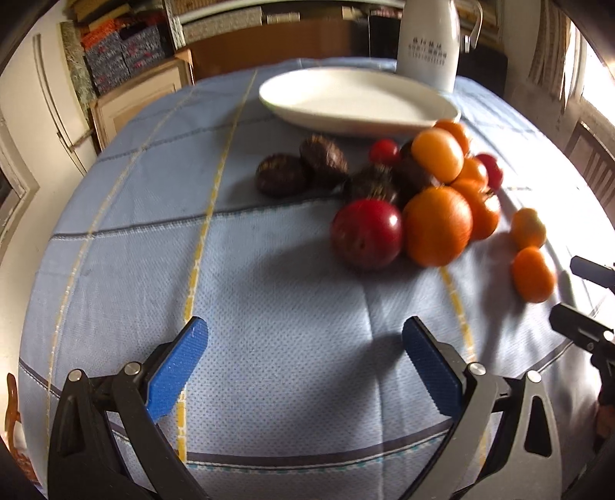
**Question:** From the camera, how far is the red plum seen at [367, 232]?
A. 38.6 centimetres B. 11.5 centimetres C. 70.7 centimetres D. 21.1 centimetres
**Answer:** B.

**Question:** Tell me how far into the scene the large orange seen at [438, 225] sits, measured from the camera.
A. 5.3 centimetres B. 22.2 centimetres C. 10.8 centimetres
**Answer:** C.

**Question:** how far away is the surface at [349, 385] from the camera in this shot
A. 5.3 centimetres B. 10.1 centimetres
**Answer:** B.

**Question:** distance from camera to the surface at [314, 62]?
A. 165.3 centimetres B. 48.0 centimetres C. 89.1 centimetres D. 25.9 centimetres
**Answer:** B.

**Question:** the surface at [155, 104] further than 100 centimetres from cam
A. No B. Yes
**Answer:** A.

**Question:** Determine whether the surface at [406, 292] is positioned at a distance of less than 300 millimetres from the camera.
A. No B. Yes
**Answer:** B.

